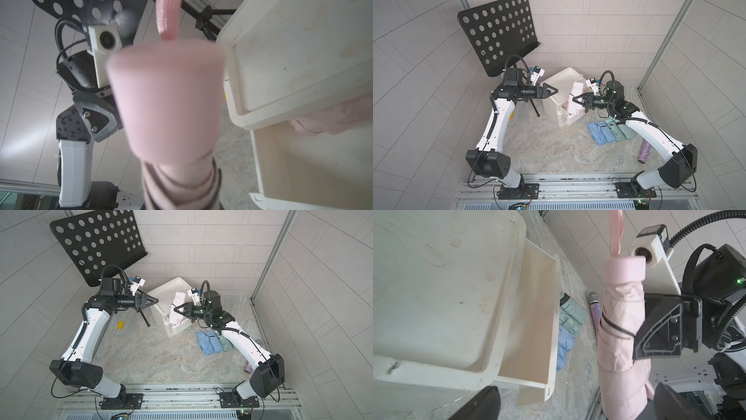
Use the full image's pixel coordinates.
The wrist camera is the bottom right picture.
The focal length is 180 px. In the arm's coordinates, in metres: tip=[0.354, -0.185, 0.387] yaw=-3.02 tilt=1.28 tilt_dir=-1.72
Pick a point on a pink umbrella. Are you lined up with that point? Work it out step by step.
Pink umbrella: pixel (619, 360)
Spot straight below the gripper: (484, 419)
Error right in the image ≈ 0.072 m
Error up in the image ≈ 0.040 m
Image right, in the arm's axes = (cos(yaw), sin(yaw)) = (cos(-3.02), sin(-3.02)) = (-0.993, -0.121)
Image up, in the arm's axes = (-sin(yaw), cos(yaw)) = (0.121, -0.993)
Move = error right * image right + error up * image up = 0.072 * (-0.993, -0.121) + 0.040 * (0.121, -0.993) = (-0.067, -0.048) m
Goal = tip + move = (0.354, -0.185) + (-0.067, -0.048) = (0.287, -0.233) m
Distance to move = sqrt((-0.067)^2 + (-0.048)^2) = 0.082 m
Lined up (within 0.02 m)? 0.082 >= 0.02, so no
